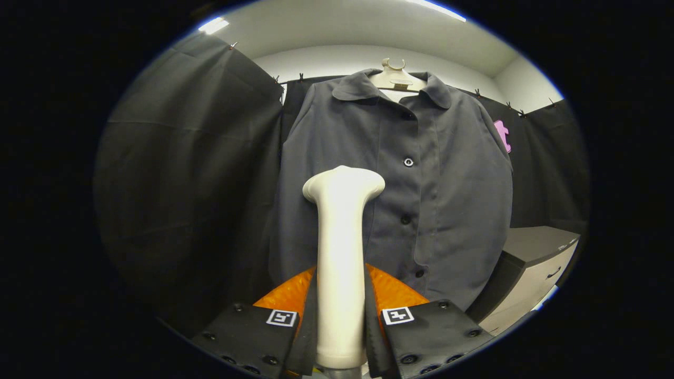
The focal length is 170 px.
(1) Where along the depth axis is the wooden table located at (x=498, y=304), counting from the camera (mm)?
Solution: no wooden table in view
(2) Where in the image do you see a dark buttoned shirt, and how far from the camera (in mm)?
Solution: (x=421, y=200), 242 mm
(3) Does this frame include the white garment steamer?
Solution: yes
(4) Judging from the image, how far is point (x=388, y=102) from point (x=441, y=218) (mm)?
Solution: 243
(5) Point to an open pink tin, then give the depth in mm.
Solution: not in frame
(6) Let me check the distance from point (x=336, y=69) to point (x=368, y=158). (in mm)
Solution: 1646
